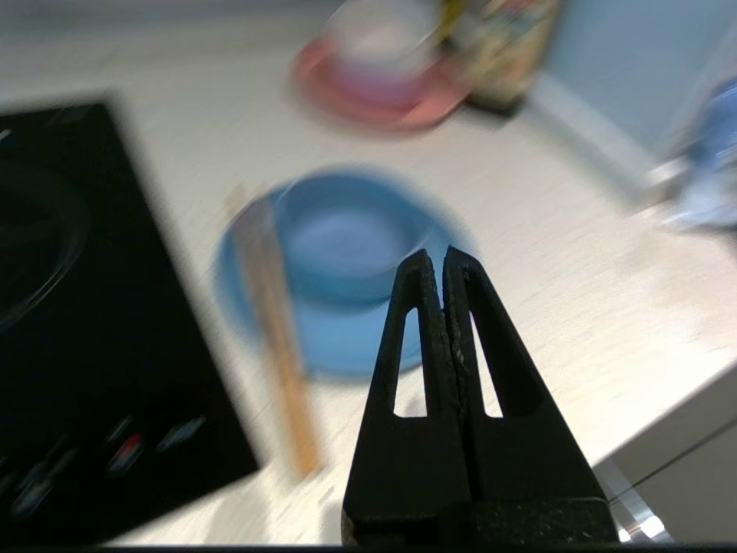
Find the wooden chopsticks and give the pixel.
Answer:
(282, 360)

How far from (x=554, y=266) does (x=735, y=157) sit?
20.8 centimetres

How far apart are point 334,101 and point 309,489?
1.195 feet

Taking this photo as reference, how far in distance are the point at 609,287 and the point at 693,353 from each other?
0.256ft

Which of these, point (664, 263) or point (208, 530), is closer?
point (208, 530)

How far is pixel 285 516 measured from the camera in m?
0.267

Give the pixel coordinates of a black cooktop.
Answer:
(20, 307)

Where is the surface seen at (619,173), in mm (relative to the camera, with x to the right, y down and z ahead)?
(253, -104, 489)

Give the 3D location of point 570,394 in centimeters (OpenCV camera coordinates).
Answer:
(13.8, 8.1, 33.1)

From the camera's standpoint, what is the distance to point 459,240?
390 mm

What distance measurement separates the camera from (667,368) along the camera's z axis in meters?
0.352

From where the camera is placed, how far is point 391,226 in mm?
393

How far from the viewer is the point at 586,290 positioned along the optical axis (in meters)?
0.390

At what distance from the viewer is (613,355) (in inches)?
13.93

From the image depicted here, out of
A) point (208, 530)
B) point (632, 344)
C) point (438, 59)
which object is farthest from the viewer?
point (438, 59)

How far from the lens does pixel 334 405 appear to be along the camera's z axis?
31.3 cm

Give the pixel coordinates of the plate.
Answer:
[358, 342]

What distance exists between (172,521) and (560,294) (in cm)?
30.4

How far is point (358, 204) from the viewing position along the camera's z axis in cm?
40.1

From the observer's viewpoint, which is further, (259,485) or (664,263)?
(664,263)
